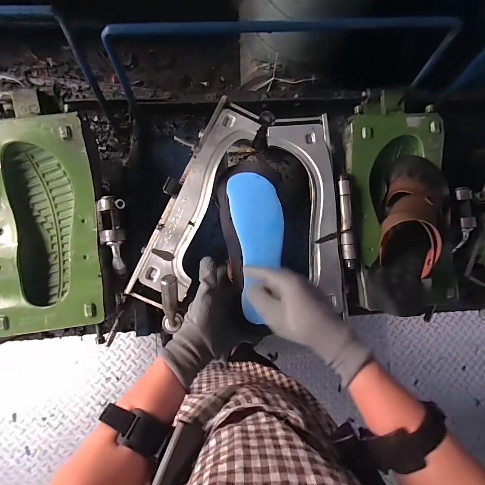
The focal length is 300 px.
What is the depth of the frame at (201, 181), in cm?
50.9
